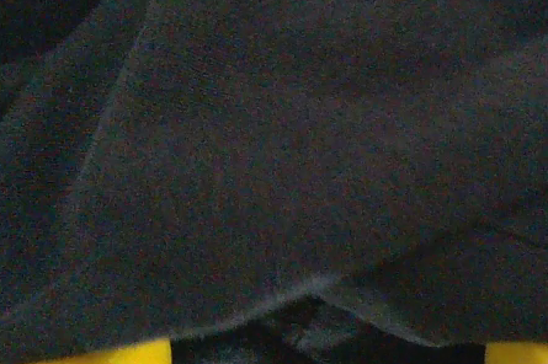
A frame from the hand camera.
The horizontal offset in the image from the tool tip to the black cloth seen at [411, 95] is 1.6 cm right.
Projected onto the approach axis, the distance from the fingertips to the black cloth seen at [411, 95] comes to 2.3 cm.
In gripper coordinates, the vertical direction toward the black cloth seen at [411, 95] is up.
